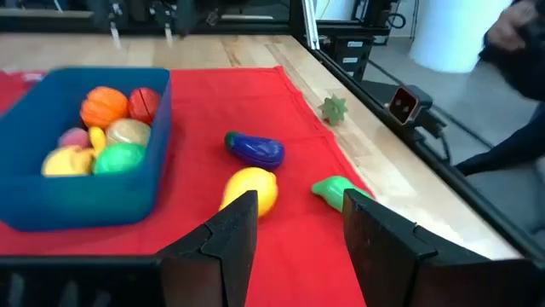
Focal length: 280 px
Should the jaws be shifted right to match up with the orange toy pumpkin at pixel (105, 105)? -> No
From the fingertips, how far forward (along the gripper axis) is the orange toy pumpkin at pixel (105, 105)? -> 20.0 cm
